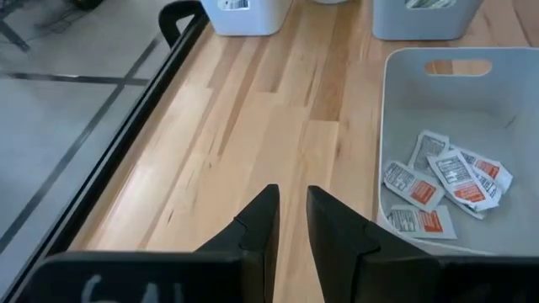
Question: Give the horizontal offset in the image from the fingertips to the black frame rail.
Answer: left 24.6cm

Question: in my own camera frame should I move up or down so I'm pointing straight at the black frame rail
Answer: down

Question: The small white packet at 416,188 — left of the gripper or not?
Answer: no

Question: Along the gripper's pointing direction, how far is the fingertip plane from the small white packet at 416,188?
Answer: 14.0cm

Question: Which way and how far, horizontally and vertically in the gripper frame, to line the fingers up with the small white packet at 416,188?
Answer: right 13.1cm and down 6.6cm

